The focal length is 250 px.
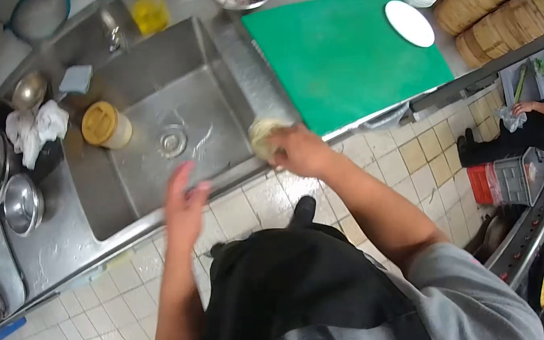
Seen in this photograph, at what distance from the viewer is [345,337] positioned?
167mm

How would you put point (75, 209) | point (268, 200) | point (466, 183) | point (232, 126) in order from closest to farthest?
point (75, 209) → point (232, 126) → point (268, 200) → point (466, 183)

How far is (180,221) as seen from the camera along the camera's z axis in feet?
1.25

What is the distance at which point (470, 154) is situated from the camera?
61.55 inches

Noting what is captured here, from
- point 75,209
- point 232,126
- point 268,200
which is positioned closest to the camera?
point 75,209

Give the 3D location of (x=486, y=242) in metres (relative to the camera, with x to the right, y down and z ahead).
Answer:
(1.702, 0.504, 1.343)

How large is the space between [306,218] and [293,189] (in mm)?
177

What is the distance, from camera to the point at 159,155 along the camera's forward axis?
2.720 ft

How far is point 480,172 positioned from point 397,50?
154.5 cm

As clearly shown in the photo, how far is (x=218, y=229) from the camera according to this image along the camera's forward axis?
1.31m

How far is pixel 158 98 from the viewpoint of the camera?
85.2cm

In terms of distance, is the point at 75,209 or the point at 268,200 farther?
the point at 268,200

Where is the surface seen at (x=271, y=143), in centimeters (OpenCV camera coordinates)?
(-0.1, -5.6, 51.5)

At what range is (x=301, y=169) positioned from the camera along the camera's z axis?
0.42 metres

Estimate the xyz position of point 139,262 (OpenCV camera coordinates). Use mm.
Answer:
(-779, 528, 1239)

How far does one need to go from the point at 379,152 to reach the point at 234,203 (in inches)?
37.00

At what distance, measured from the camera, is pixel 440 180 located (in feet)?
4.96

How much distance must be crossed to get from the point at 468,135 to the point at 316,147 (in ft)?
6.55

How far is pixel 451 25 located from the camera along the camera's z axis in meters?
0.63

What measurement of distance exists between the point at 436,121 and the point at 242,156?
1.57 m

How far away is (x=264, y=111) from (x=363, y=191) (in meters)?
0.31

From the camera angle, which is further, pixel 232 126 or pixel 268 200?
pixel 268 200

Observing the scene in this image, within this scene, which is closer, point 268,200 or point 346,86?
point 346,86
